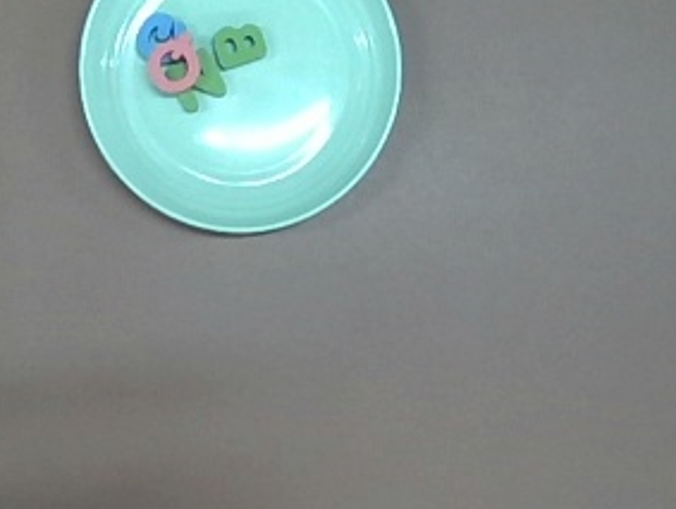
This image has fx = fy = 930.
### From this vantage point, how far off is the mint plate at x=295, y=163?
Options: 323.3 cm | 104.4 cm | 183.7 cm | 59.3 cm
59.3 cm

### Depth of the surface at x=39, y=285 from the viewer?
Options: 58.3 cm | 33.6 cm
58.3 cm

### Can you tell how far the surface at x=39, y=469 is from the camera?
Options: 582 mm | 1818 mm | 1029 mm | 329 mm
582 mm

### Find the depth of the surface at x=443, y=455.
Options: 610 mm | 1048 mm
610 mm

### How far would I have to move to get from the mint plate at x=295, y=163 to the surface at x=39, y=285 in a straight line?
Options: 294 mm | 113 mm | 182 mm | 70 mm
182 mm

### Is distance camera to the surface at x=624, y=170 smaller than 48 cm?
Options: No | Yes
No

